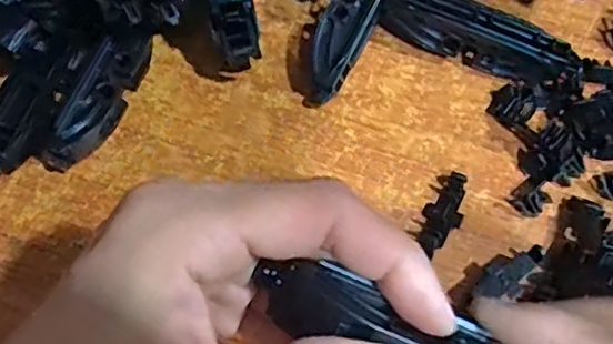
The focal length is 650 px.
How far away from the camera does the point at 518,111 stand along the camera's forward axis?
0.264m

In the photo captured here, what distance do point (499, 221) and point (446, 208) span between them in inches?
0.82

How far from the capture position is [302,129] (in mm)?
265

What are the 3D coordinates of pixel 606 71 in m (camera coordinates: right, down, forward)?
(0.122, -0.041, 0.262)

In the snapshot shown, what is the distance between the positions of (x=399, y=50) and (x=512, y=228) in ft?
0.300

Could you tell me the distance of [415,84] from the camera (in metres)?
0.272

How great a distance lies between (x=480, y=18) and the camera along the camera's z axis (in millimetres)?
266

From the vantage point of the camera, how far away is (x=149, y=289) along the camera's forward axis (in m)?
0.128

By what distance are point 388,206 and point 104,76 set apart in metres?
0.123

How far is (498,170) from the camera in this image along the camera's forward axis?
0.254 m

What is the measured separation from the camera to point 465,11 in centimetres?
26.6

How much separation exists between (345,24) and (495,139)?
0.249ft

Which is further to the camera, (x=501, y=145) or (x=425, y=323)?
(x=501, y=145)

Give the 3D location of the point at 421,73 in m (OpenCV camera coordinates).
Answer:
(0.049, -0.042, 0.274)

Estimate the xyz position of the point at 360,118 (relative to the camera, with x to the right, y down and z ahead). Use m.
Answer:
(0.022, -0.022, 0.266)

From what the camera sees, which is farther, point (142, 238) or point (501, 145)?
point (501, 145)

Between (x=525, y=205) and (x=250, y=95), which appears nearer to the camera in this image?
(x=525, y=205)

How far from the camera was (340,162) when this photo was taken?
0.850 ft

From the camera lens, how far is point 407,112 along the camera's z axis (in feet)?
0.873

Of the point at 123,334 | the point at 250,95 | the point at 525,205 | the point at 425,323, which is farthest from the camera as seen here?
the point at 250,95

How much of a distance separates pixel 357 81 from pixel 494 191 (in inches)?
2.86

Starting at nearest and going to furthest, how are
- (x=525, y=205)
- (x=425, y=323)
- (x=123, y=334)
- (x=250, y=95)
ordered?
(x=123, y=334) → (x=425, y=323) → (x=525, y=205) → (x=250, y=95)

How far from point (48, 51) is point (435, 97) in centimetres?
15.9
